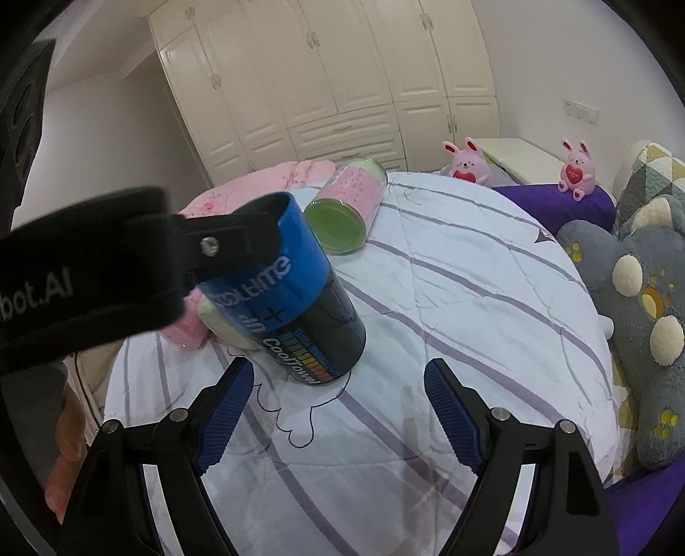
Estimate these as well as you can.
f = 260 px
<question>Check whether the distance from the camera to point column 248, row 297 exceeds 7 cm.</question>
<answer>yes</answer>
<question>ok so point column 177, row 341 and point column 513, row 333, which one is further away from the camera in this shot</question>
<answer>point column 177, row 341</answer>
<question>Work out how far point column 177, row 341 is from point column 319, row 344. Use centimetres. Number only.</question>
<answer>16.9</answer>
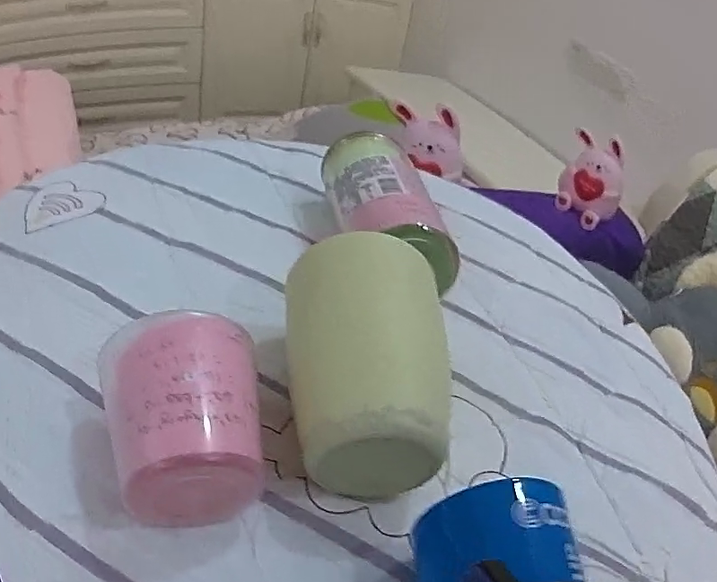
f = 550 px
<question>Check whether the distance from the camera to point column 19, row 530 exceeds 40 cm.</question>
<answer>no</answer>
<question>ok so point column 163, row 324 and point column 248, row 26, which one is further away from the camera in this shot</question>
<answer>point column 248, row 26</answer>
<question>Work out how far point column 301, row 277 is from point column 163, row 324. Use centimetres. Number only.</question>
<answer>7.3</answer>
